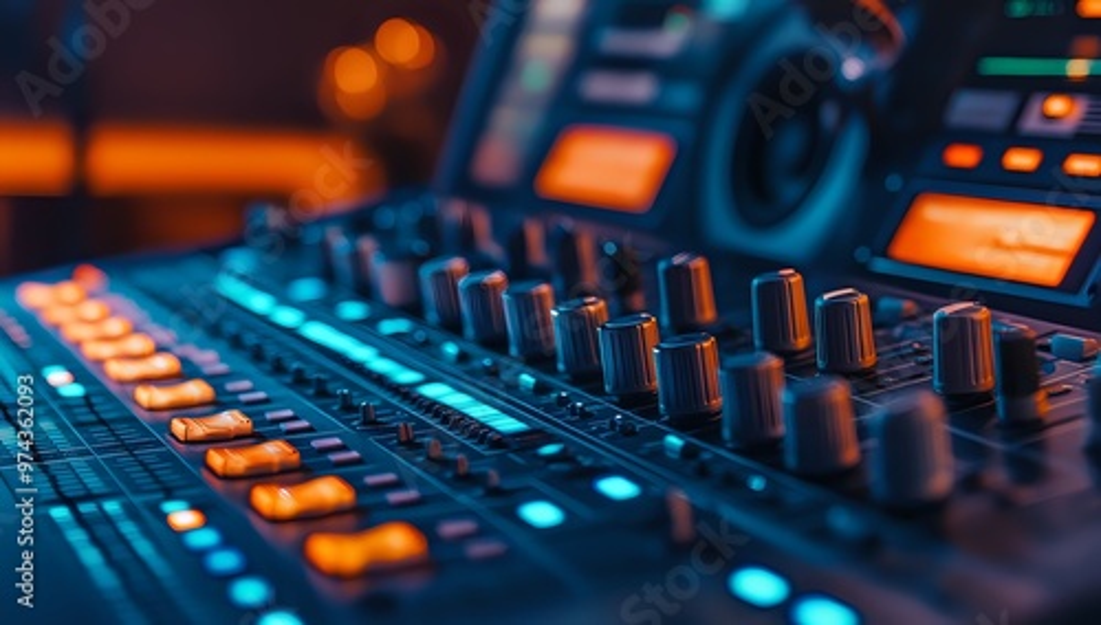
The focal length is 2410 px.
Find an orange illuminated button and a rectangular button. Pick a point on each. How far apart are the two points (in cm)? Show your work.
Orange illuminated button: pixel (366, 549), depth ≈ 40.8 cm
Rectangular button: pixel (254, 458), depth ≈ 46.7 cm
Difference across the image ≈ 2.9 cm
Depth difference = 46.7 − 40.8 = 5.9 cm
Distance = √(difference across the image² + depth difference²) = √(2.9² + 5.9²) = 6.6 cm
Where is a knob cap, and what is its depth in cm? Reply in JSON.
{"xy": [912, 452], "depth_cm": 41.2}
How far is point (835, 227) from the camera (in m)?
0.595
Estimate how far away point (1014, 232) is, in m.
0.540
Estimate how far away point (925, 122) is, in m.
0.582
